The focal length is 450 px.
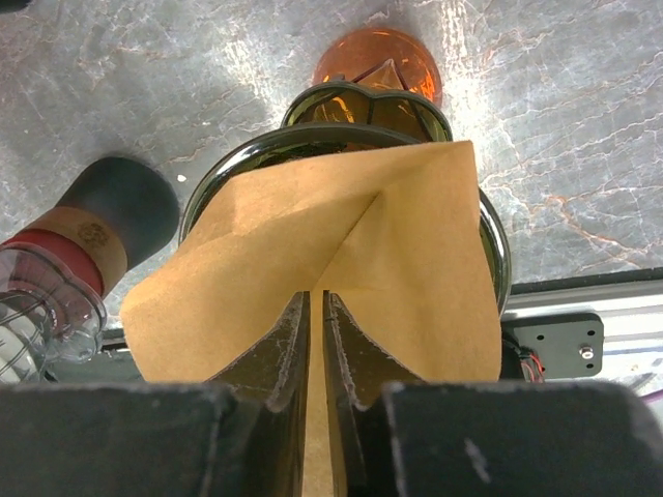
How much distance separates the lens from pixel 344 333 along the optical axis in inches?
4.10

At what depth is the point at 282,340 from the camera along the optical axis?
0.100 metres

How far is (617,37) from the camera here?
0.273m

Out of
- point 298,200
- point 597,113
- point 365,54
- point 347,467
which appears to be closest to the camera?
point 347,467

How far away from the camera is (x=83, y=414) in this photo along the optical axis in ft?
0.106

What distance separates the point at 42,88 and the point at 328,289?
12.97 inches

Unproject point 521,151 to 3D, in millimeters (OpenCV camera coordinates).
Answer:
(134, -68, 318)

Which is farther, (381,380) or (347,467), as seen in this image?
(381,380)

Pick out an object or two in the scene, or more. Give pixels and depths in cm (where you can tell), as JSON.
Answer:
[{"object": "dark glass dripper", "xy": [218, 175]}, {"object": "brown paper coffee filter", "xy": [371, 229], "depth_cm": 14.0}]

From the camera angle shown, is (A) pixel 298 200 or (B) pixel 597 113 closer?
(A) pixel 298 200

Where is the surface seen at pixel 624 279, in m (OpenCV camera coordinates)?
(0.237, 0.025, 0.364)

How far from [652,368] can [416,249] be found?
15.21 inches

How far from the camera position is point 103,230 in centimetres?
30.5

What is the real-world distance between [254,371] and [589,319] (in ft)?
1.240

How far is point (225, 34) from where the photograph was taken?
30.1 centimetres

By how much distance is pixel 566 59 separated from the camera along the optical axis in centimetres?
28.3

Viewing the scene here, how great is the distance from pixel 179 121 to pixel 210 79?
0.044 meters

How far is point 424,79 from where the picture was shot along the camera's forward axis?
0.936 ft
